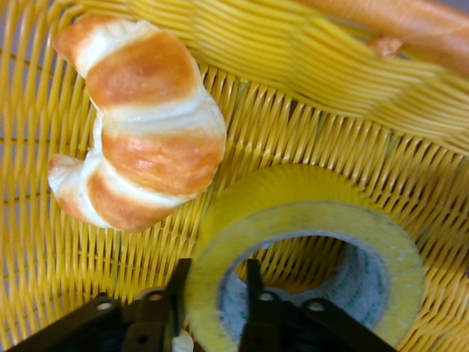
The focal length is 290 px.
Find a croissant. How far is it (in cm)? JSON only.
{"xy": [140, 128], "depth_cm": 9.8}
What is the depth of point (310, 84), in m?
0.127
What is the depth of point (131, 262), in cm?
18.1
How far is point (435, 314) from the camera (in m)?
0.186
